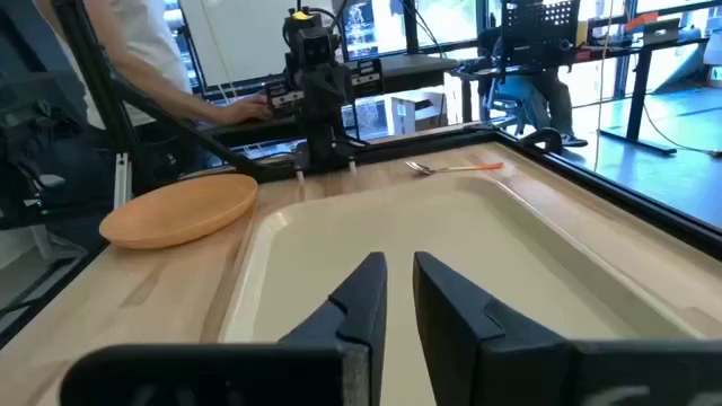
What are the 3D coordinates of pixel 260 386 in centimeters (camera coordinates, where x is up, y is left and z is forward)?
(-1.8, 1.0, 3.5)

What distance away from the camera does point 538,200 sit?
0.519 metres

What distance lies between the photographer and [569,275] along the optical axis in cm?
35.8

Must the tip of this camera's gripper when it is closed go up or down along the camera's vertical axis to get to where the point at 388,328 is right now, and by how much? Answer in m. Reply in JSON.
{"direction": "down", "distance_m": 0.094}

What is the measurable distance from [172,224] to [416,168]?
17.34 inches

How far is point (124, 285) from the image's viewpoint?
1.512 ft

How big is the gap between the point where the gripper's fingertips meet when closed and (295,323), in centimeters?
27.5

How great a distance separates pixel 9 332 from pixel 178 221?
26.0cm

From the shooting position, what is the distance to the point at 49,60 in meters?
2.380

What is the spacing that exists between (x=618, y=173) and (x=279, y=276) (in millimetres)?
2966

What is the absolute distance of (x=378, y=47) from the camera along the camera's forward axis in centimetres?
341.1

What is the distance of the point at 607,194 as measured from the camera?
0.492 metres

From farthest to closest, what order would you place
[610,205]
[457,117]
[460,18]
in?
[460,18] → [457,117] → [610,205]

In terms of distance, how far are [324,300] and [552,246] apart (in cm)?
25.2

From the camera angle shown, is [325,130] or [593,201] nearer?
[593,201]

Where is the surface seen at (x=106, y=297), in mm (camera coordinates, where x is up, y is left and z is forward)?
(-113, 319, 442)

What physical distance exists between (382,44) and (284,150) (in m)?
2.813

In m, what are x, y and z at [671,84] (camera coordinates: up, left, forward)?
(1.229, -3.105, 3.707)

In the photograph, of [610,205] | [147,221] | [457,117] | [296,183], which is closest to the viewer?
[610,205]

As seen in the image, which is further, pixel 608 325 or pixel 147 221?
pixel 147 221

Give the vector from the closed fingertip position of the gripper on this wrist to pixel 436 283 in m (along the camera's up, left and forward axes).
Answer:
(0.001, -0.005, -0.026)

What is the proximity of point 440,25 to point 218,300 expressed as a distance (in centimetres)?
371.6

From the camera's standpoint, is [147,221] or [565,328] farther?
[147,221]

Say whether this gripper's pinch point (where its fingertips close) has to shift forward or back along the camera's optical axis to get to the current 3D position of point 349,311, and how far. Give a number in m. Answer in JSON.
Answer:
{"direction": "back", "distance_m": 0.041}

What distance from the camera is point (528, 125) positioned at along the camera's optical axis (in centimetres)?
331.8

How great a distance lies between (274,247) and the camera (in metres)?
0.492

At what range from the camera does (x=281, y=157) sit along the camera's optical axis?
0.887 metres
